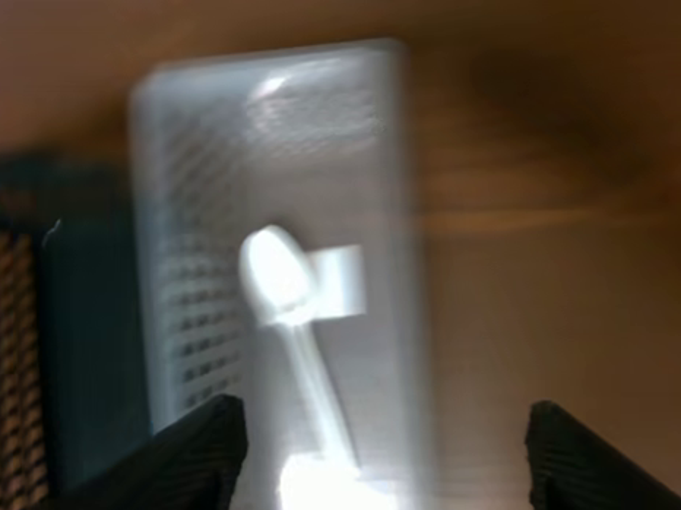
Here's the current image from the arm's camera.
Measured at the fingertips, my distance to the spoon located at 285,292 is 8.4 inches.
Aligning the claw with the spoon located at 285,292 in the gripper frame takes 2.5 inches left and 2.8 inches down.
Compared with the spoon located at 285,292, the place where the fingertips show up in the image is lower.
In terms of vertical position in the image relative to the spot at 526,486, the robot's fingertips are further up.
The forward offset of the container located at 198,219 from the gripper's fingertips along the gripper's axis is 7.3 inches.
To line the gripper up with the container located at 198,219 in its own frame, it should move 4.3 inches left and 0.8 inches down.
